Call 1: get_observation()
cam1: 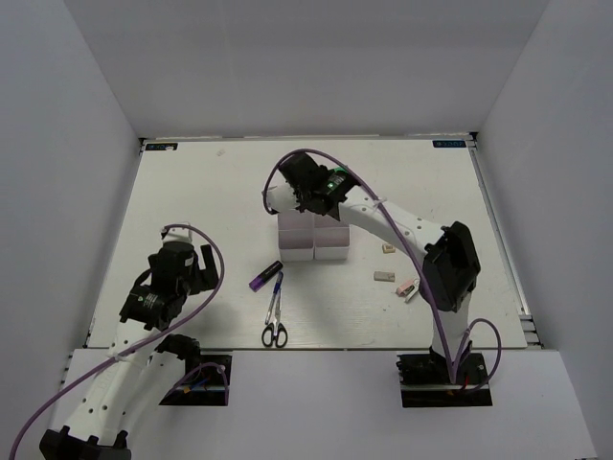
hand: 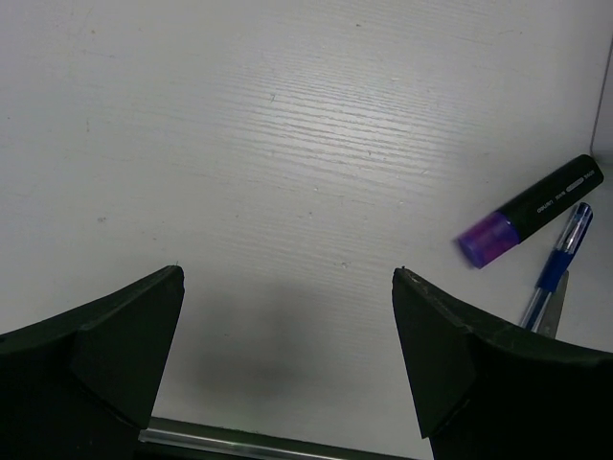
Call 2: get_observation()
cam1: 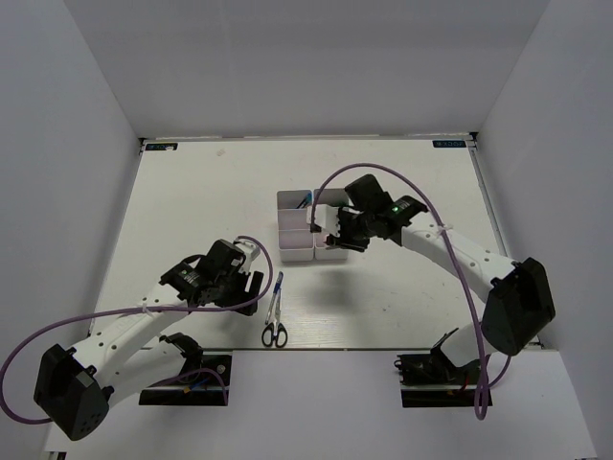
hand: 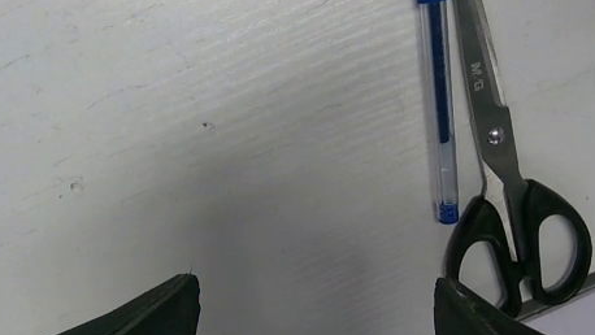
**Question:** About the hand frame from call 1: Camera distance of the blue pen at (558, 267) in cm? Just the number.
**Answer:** 25.7

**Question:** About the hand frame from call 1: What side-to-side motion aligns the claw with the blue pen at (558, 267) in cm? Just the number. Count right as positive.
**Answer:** 18.4

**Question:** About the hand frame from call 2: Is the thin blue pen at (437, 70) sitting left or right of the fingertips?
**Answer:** right

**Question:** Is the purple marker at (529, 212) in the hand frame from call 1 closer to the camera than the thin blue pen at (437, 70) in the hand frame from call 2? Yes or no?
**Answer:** no

